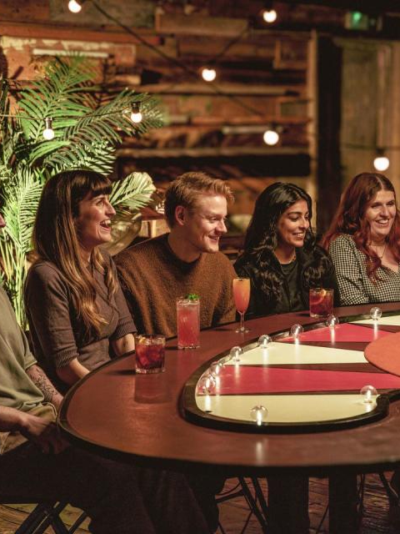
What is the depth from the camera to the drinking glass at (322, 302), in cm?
340.0
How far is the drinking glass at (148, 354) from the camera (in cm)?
251.4
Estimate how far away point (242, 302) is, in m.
3.141
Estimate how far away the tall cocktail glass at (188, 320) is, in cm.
283.4
